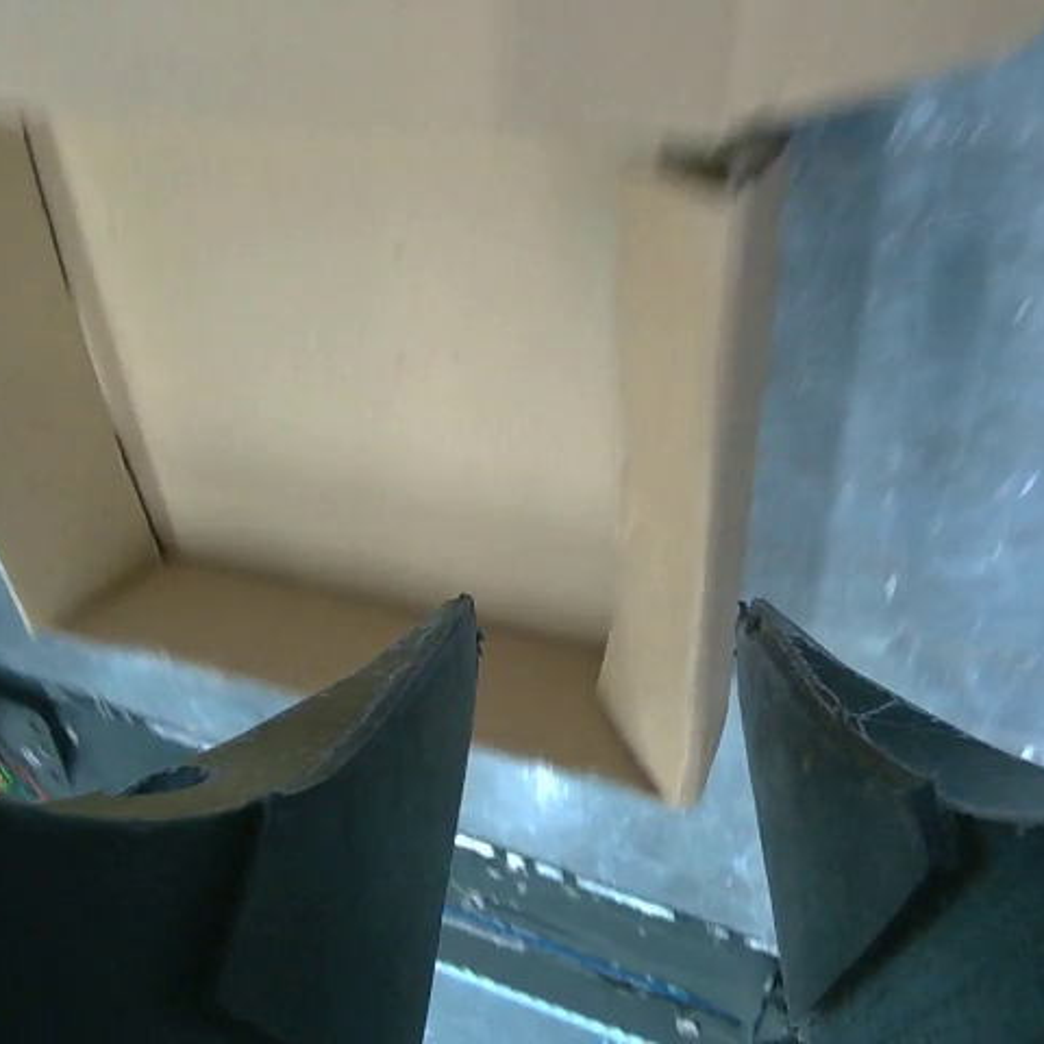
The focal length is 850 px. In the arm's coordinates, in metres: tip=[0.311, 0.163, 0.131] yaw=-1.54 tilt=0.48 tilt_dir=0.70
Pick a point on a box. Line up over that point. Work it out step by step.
Box: at (279, 379)
Spot straight below the gripper: (689, 469)
Offset right in the picture ≈ -0.161 m
Offset up in the picture ≈ -0.014 m, after correcting for the viewing angle (in raw pixels, the point is above the landing spot)
Picture right, in the arm's axes = (cos(yaw), sin(yaw)) = (cos(-1.54), sin(-1.54)) = (0.031, -1.000)
Picture up, in the arm's axes = (-sin(yaw), cos(yaw)) = (1.000, 0.031)
Move = offset right × picture right + offset up × picture up = -0.161 × (0.031, -1.000) + (-0.014) × (1.000, 0.031) = (-0.019, 0.161) m
New position = tip + move = (0.311, 0.163) + (-0.019, 0.161) = (0.292, 0.324) m
Distance to move = √((-0.019)² + 0.161²) = 0.162 m
Lined up before moving (within 0.02 m)? 0.162 ≥ 0.02, so no
